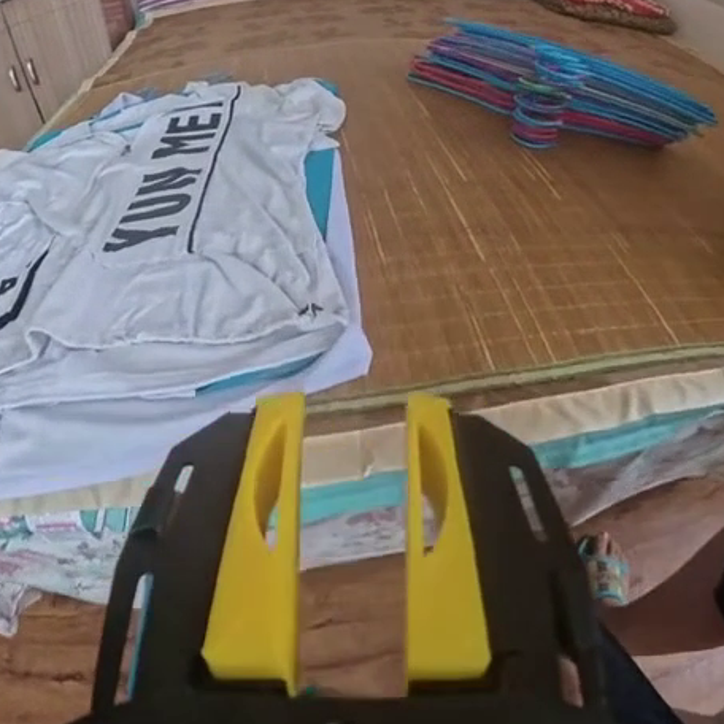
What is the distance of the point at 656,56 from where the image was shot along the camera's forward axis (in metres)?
1.080

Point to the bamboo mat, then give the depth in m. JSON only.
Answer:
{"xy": [548, 251], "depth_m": 0.413}

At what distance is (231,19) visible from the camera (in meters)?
1.195

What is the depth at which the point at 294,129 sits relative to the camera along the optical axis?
555 mm

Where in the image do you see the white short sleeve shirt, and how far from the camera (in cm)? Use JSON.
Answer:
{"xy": [137, 251], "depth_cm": 41.8}

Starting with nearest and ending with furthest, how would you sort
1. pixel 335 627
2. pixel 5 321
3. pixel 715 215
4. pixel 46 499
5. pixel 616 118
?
pixel 46 499
pixel 5 321
pixel 715 215
pixel 616 118
pixel 335 627

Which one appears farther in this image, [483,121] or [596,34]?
[596,34]

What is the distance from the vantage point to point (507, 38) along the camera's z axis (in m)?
0.578

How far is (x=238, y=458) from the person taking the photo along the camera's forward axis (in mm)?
95

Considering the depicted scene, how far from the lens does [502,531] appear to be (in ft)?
0.256

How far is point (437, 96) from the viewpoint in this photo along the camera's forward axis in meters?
0.672

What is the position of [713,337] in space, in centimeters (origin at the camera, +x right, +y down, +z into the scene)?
(33.1, -2.8, 34.6)

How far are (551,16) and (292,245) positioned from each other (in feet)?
5.417

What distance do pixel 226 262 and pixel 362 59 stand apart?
2.240 feet

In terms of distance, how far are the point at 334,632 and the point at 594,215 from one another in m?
0.722

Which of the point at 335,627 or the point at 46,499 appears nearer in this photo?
the point at 46,499

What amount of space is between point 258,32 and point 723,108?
1.259m

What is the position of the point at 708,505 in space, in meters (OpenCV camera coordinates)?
(0.724, 0.287, 0.736)

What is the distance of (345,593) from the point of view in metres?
0.703
